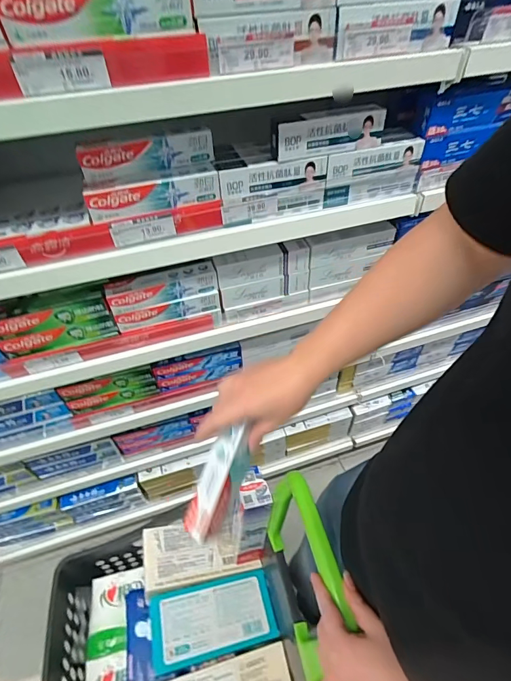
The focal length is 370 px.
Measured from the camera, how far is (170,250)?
2.044ft

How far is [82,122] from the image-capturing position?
0.459m

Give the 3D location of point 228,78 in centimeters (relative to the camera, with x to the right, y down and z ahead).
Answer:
(-3.4, -33.8, 48.0)

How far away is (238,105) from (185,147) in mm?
133

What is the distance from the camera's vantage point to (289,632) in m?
0.678

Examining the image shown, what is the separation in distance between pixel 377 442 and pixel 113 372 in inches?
39.30

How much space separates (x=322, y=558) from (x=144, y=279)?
0.530 metres

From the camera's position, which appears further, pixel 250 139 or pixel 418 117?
pixel 418 117

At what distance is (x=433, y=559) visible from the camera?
0.977ft

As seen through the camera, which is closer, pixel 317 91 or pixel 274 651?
pixel 317 91

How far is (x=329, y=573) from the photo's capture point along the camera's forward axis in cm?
46.4

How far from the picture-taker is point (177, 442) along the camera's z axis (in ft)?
3.472

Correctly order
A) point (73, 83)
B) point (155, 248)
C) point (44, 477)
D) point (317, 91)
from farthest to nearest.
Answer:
1. point (44, 477)
2. point (155, 248)
3. point (317, 91)
4. point (73, 83)

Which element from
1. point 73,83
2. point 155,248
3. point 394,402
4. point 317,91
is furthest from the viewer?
point 394,402

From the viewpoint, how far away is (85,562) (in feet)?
2.603

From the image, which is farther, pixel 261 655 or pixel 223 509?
pixel 261 655

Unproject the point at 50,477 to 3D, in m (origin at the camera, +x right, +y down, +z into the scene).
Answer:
(-0.541, 0.362, 0.985)

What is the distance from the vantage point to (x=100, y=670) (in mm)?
692

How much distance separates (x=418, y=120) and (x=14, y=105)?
2.222ft

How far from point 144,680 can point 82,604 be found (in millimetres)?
240

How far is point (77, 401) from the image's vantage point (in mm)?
836

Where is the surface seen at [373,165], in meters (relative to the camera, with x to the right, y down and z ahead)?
(0.204, -0.304, 0.647)

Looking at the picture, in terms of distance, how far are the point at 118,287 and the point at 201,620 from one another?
0.618 meters
